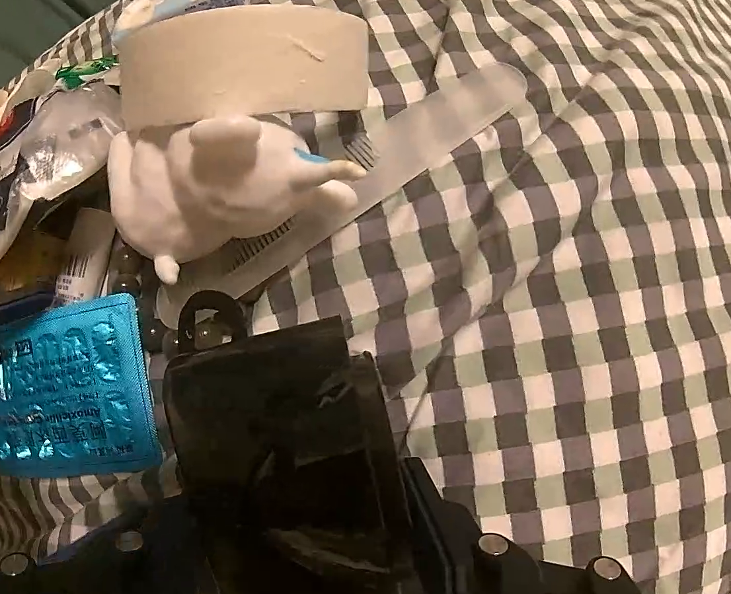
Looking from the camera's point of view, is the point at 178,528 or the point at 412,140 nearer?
the point at 178,528

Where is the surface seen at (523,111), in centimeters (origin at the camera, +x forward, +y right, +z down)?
(12.2, 5.5, -6.4)

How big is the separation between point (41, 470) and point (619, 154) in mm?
241

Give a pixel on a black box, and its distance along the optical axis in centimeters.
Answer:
(292, 471), 8.3 centimeters

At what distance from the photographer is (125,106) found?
93 millimetres

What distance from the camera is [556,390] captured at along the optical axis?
0.104 meters

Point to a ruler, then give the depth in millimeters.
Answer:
(416, 133), 130 millimeters

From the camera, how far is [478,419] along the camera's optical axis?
0.107 m

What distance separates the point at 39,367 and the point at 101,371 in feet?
0.095

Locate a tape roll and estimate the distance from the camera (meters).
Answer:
(246, 65), 0.082 meters

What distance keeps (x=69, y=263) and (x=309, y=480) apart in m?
0.132

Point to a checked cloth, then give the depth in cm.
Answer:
[609,258], 10.8 cm

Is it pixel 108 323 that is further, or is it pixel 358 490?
pixel 108 323

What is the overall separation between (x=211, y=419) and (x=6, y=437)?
117mm

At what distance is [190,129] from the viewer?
0.087 m

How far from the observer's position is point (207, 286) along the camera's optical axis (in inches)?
5.23

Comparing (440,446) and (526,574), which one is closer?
(526,574)

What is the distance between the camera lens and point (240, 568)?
0.078 m

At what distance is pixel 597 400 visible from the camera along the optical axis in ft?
0.330

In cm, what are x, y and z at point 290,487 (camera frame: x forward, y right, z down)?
(8.3, -1.6, 4.2)

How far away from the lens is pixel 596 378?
0.102 metres
